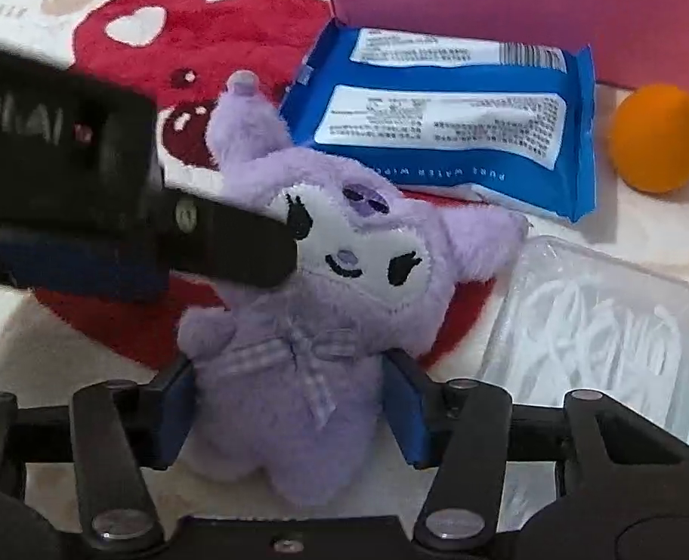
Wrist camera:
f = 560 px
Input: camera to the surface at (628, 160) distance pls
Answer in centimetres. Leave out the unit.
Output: 16.9
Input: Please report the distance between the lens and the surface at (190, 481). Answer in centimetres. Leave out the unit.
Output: 12.6
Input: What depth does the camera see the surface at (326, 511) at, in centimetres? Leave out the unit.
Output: 12.5
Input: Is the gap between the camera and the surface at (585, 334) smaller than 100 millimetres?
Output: No.
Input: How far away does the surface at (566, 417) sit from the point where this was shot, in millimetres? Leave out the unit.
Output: 87
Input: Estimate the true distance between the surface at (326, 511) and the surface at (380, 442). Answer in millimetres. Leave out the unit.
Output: 21
